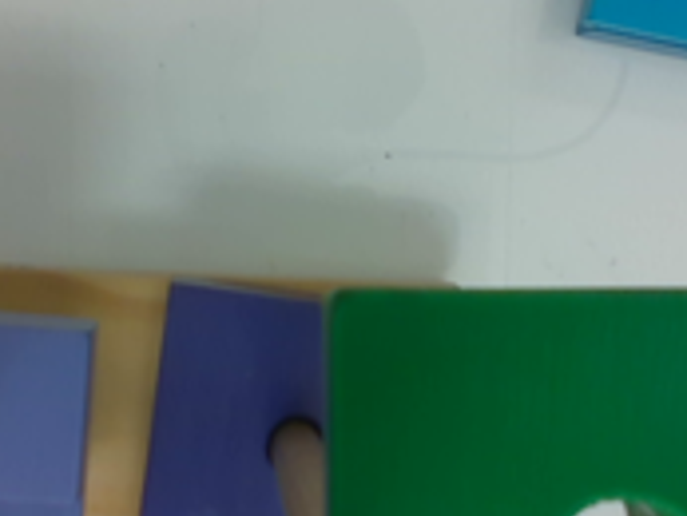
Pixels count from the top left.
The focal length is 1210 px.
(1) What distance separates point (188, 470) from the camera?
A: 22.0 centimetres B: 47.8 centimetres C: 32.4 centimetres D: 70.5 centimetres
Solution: C: 32.4 centimetres
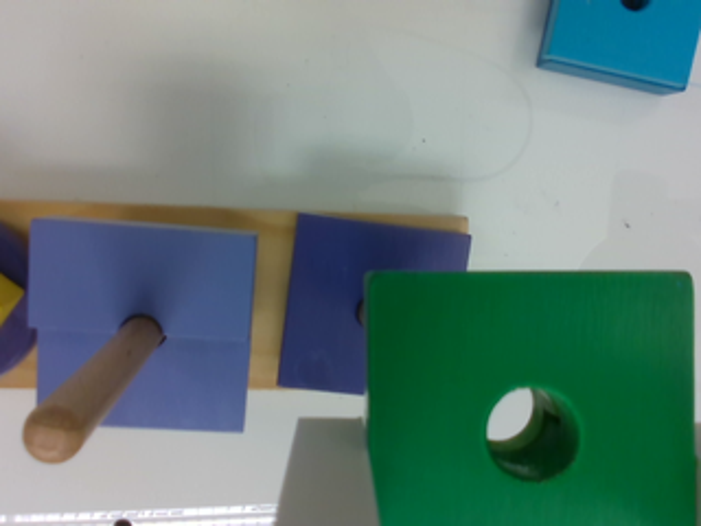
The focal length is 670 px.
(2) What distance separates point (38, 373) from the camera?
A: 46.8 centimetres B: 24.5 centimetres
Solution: B: 24.5 centimetres
